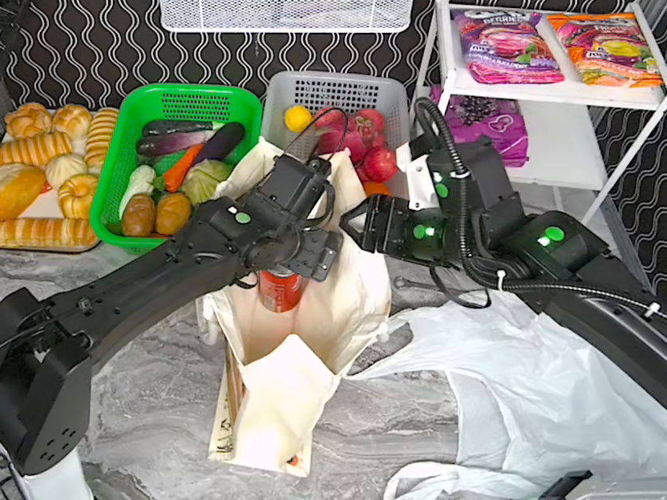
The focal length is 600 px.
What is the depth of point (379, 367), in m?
0.894
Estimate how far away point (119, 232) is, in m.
0.980
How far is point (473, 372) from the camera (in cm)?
88.3
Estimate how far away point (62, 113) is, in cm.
119.1
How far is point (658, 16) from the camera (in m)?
1.027
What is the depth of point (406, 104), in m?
1.125
